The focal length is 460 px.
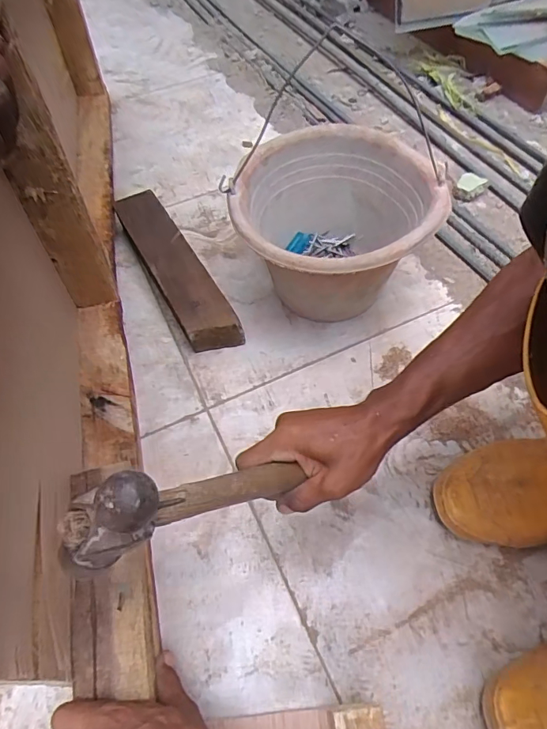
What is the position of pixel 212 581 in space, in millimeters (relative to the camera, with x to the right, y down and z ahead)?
(-61, 217, 461)

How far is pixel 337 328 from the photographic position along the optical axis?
24.44 inches

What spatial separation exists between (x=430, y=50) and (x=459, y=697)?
1.135 metres

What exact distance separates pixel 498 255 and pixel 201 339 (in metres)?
0.444

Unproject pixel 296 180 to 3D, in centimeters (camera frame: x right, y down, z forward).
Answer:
(3.1, -24.8, 62.2)

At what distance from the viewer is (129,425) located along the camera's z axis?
1.714 ft

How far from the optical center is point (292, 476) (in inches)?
13.71

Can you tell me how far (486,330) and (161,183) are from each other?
670 millimetres

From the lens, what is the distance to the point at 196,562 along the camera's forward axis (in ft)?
1.544

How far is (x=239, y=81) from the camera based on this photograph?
3.368 ft

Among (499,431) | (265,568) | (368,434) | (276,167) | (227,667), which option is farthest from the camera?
(276,167)

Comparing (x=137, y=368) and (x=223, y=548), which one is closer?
(x=223, y=548)

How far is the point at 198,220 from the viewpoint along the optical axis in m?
0.774

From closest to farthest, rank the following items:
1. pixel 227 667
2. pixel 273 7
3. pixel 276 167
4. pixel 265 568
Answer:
pixel 227 667 → pixel 265 568 → pixel 276 167 → pixel 273 7

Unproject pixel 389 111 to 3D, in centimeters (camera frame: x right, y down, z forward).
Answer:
(22.9, -50.2, 91.4)

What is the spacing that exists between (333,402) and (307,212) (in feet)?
0.921

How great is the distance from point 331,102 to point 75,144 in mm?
508

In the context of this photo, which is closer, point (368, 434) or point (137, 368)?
point (368, 434)

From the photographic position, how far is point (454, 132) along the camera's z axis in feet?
2.759

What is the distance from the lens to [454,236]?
703mm

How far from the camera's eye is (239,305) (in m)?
0.662

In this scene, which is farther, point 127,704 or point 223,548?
point 223,548

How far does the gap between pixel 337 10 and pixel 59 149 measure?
99.6cm
